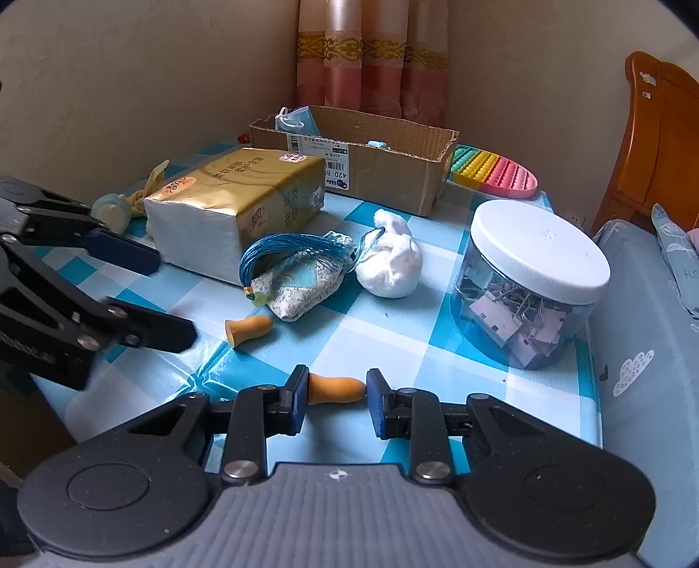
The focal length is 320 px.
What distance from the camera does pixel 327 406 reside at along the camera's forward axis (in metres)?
0.158

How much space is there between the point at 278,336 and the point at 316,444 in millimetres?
74

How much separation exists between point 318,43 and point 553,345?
0.722 m

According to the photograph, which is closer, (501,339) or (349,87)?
(501,339)

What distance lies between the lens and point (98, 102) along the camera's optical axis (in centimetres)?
27.4

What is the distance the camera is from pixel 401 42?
519 mm

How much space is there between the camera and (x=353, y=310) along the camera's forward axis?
213mm

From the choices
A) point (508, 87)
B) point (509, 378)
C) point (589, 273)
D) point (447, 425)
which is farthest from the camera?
point (508, 87)

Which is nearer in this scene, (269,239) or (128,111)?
(269,239)

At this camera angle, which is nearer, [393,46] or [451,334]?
[451,334]

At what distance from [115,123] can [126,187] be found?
100 millimetres

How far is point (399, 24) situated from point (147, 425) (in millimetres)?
759

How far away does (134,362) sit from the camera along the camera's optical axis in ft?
0.555

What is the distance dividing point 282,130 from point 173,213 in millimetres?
191

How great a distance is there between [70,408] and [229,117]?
0.557 m

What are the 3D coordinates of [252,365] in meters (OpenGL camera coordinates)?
(-0.048, -0.037, -0.176)

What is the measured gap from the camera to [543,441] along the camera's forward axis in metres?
0.057

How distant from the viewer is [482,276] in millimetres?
180

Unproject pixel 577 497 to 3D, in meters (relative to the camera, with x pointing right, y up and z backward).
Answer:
(0.043, -0.035, -0.038)

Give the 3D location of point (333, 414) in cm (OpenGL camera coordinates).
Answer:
(-0.2, -5.7, -15.5)

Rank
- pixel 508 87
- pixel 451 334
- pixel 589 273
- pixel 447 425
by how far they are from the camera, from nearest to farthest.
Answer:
pixel 447 425, pixel 589 273, pixel 451 334, pixel 508 87

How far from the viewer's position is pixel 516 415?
7.5cm

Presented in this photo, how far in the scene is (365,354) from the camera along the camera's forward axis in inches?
7.37
